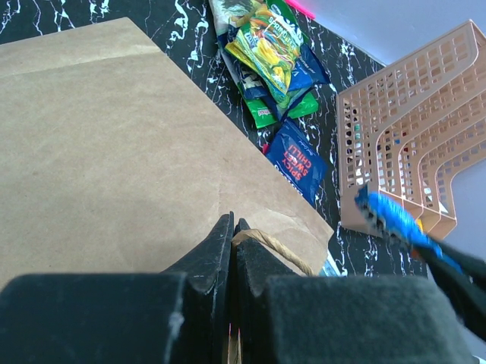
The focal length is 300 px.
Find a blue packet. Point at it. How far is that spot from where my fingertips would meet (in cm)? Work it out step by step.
Where the fingertips would meet: at (234, 221), depth ≈ 14.9 cm
Blue packet: at (291, 153), depth ≈ 54.4 cm
Ahead = object depth - fingertip depth = 54.4 - 14.9 = 39.5 cm
Right of the fingertips ≈ 10.0 cm
Down from the fingertips ≈ -7.5 cm
Straight-line distance = √(ahead² + right² + down²) = √(39.5² + 10.0² + (-7.5)²) = 41.4 cm
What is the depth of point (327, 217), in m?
0.589
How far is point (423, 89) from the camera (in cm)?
52.7
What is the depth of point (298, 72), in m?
0.568
